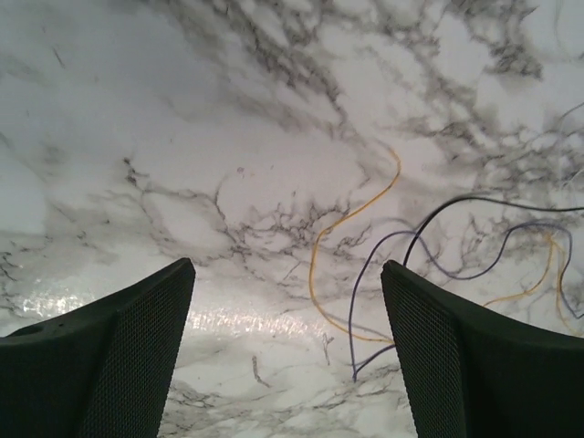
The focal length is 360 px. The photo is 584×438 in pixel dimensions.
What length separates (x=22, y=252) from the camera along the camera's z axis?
0.181m

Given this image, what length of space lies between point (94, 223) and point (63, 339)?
0.462 feet

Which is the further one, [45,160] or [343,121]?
[343,121]

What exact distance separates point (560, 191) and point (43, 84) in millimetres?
429

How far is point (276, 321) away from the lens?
0.251 meters

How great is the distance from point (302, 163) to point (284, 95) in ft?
0.144

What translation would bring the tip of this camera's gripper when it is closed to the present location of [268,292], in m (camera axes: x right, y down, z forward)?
(-0.009, 0.031, 0.094)

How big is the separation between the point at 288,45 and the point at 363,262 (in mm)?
159

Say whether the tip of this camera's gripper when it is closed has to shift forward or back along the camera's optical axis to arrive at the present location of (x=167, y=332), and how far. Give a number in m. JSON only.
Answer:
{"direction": "back", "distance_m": 0.032}

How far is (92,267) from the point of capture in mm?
196

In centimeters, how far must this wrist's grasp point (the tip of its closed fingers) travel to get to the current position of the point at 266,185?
8.7

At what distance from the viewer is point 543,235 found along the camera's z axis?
35.7 centimetres

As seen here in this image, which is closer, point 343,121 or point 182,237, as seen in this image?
point 182,237

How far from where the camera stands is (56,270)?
0.189 m

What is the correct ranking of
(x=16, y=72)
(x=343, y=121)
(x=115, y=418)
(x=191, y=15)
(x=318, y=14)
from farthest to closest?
1. (x=343, y=121)
2. (x=318, y=14)
3. (x=191, y=15)
4. (x=16, y=72)
5. (x=115, y=418)

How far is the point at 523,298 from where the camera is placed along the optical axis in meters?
0.366

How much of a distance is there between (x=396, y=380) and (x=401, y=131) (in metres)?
0.214

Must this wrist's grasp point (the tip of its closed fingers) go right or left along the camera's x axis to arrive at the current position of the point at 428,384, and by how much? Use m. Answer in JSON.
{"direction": "right", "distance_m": 0.044}

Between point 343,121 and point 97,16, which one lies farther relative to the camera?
point 343,121

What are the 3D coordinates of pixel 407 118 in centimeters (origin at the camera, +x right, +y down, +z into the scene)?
(8.4, -7.4, 25.8)

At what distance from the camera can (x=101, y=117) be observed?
18.2cm

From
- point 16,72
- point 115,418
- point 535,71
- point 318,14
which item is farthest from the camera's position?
point 535,71

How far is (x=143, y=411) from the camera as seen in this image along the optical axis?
0.100 meters

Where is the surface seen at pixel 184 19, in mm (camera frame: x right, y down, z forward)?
(-56, -106, 187)

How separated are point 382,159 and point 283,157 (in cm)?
7.8

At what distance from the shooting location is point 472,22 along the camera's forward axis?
26.3 centimetres

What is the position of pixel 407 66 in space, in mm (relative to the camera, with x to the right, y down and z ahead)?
(81, -108, 248)
